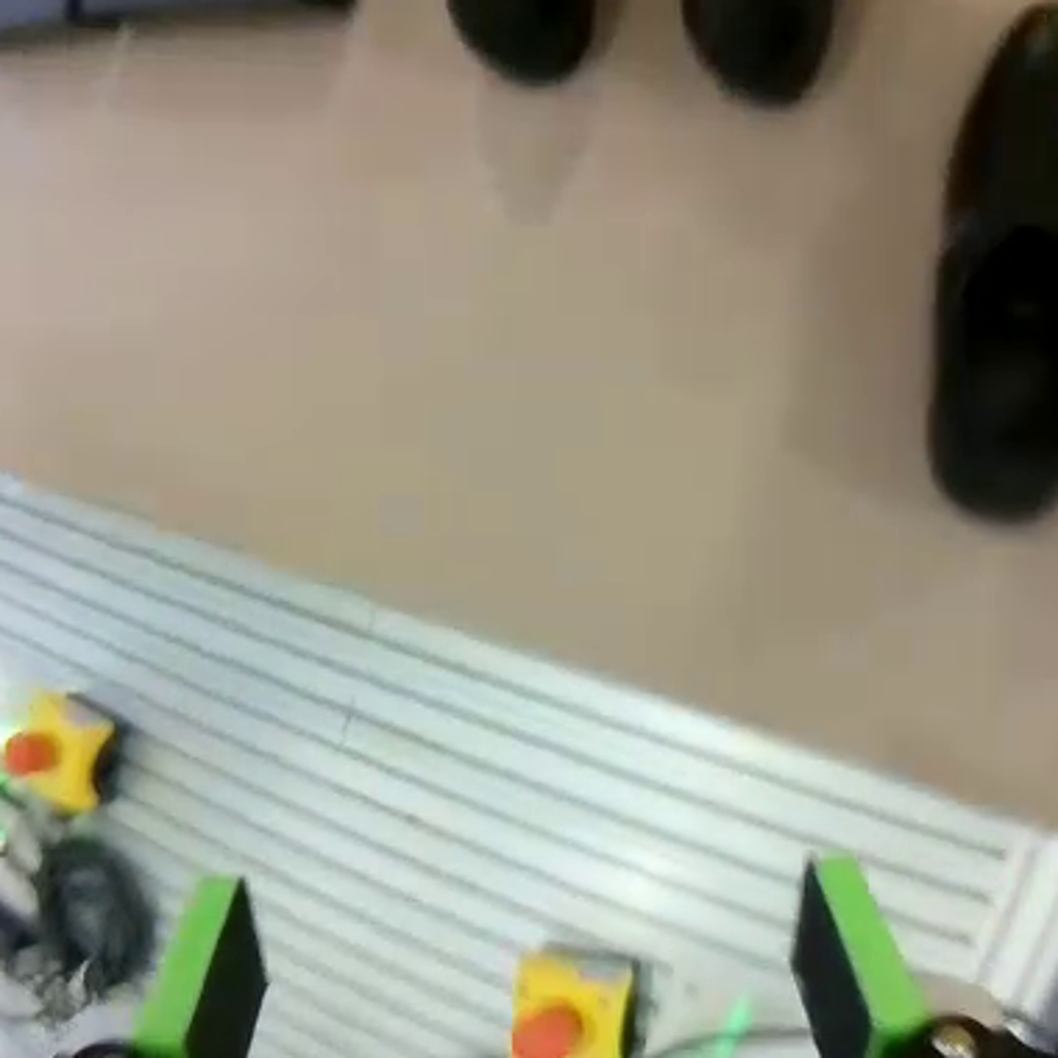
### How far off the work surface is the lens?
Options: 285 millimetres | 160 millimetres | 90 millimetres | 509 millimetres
509 millimetres

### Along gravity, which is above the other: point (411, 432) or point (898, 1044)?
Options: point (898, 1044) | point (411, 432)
point (898, 1044)

